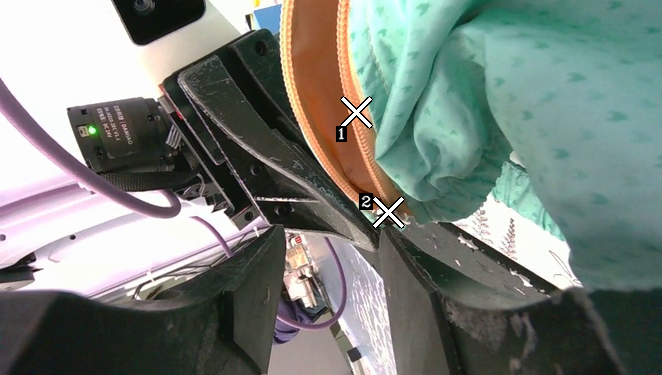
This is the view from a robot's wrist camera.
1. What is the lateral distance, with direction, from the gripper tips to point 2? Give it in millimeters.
21 millimetres to the right
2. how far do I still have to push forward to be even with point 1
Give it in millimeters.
5 millimetres
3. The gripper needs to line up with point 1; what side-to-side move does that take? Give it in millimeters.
8 millimetres to the right
